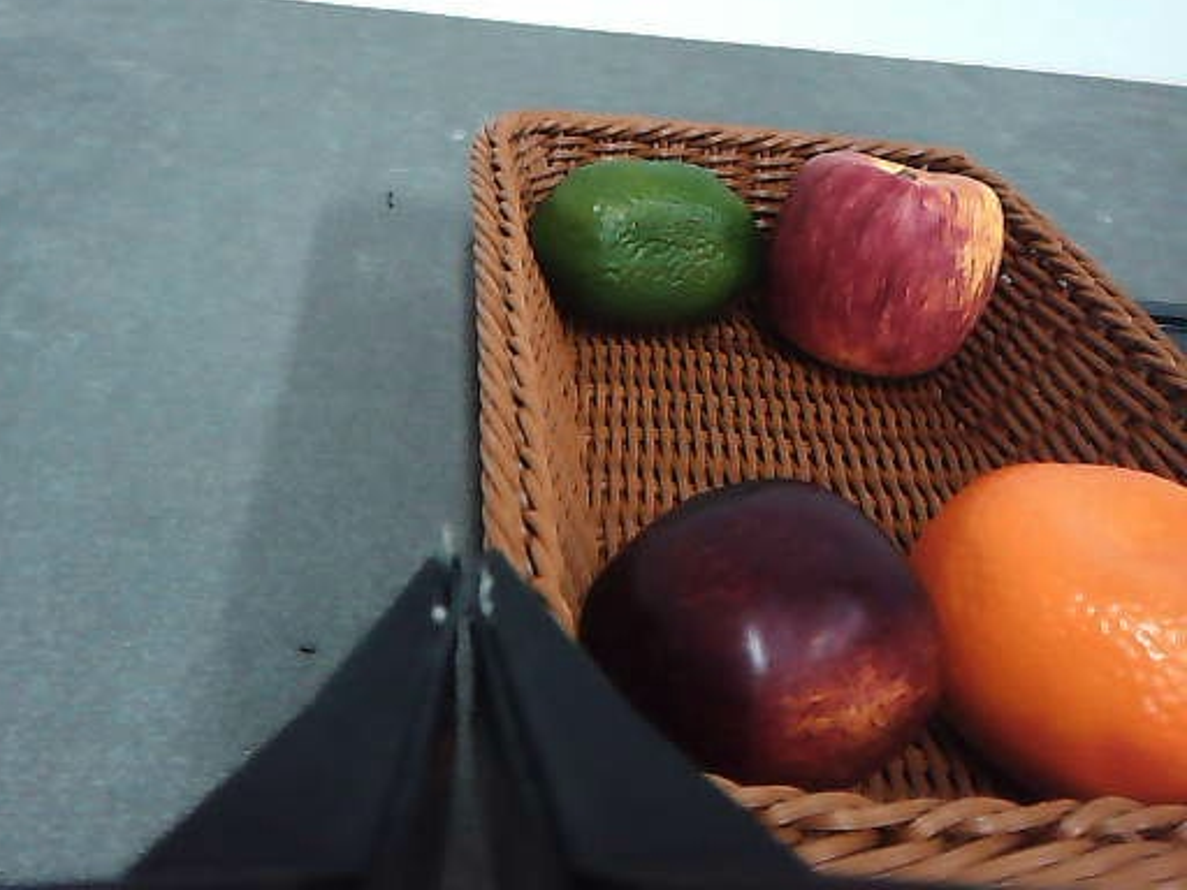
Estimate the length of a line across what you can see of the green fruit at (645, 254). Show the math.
Real span ≈ 5.7 cm
Endpoints: (645, 161), (645, 327)
Span in pixels = 327 − 161 = 166 px
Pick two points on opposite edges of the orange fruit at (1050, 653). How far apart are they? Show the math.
Real span ≈ 6.9 cm
Endpoints: (1050, 464), (1050, 784)
Span in pixels = 784 − 464 = 320 px
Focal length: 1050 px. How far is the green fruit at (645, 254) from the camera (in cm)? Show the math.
Depth = focal length × real span ÷ span in pixels = 1050 × 5.7 ÷ 166 = 36.1 cm
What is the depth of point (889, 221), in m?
0.325
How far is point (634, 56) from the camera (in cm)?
67.9
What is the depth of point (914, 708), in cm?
19.7
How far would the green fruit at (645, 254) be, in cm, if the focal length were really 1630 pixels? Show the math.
Depth = focal length × real span ÷ span in pixels = 1630 × 5.7 ÷ 166 = 56.0 cm
